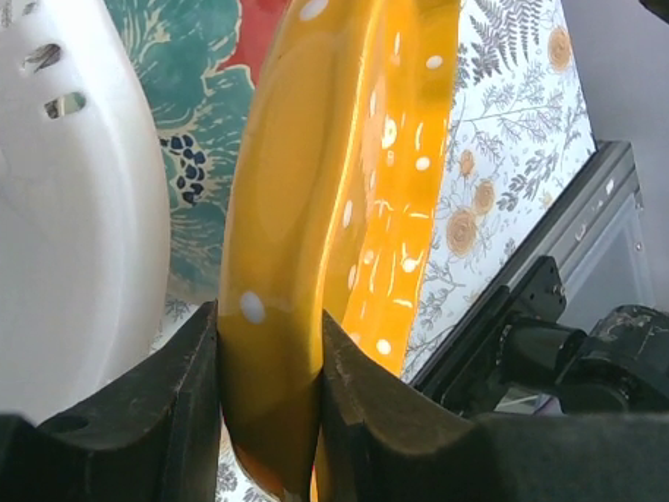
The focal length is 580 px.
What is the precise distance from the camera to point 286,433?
0.114m

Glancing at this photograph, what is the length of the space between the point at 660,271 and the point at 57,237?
30.04 inches

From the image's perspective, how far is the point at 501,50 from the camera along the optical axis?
1.629ft

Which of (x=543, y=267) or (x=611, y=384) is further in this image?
(x=543, y=267)

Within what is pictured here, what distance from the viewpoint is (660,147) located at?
650 mm

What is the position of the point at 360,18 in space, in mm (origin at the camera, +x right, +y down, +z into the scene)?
(5, -43, 106)

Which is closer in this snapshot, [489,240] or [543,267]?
[489,240]

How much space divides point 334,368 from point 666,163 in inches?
26.56

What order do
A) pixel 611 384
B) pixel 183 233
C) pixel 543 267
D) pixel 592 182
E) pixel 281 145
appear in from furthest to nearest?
pixel 592 182
pixel 543 267
pixel 611 384
pixel 183 233
pixel 281 145

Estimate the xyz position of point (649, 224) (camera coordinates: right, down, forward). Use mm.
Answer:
(371, -31, 720)

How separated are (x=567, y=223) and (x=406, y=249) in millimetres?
393

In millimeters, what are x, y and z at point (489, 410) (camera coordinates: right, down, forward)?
(138, 143, 531)

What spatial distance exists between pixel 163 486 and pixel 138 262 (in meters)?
0.088

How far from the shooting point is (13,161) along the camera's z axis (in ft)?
0.530

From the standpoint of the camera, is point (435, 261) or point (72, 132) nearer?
point (72, 132)

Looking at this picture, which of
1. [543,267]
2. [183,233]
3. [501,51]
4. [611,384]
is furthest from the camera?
[543,267]

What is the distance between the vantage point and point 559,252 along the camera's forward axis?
1.971 feet

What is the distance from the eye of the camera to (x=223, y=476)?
34.9 cm

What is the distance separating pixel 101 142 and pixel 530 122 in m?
0.477

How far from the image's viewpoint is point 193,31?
0.290 metres

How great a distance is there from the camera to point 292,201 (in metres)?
0.103

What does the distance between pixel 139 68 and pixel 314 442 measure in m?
0.222

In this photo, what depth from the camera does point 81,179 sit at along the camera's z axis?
0.450 feet
